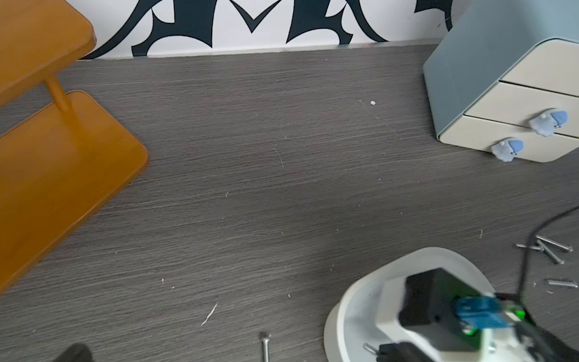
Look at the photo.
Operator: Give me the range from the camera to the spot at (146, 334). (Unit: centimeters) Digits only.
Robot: 27.1
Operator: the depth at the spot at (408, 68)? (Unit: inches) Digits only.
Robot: 21.7
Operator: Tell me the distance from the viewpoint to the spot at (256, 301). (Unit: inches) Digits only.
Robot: 12.4
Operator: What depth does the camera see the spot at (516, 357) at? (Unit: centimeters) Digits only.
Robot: 18.9
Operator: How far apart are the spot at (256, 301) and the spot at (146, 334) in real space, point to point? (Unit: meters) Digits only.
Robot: 0.109
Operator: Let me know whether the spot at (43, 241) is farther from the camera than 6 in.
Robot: yes
